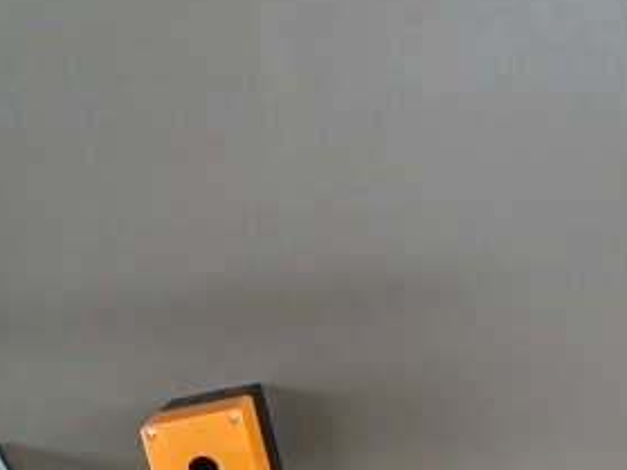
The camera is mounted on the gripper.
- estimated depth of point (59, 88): 65.4 cm
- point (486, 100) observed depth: 60.2 cm
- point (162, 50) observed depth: 63.8 cm
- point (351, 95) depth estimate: 61.8 cm
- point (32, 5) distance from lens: 64.9 cm
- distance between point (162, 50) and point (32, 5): 9.5 cm
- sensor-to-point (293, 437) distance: 66.0 cm
